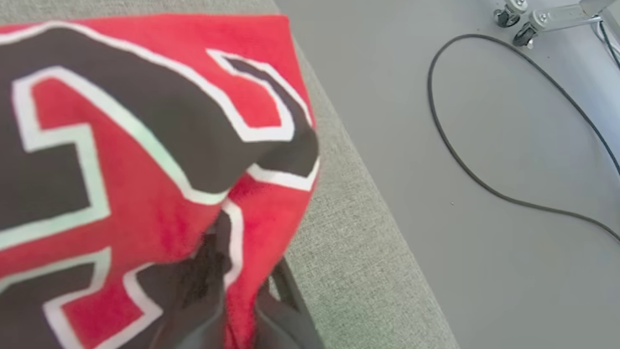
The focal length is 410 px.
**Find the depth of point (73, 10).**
Somewhere near 161 millimeters.

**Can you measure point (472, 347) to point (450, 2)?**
Around 480 millimeters.

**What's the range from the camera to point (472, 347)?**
Approximately 452 millimeters.

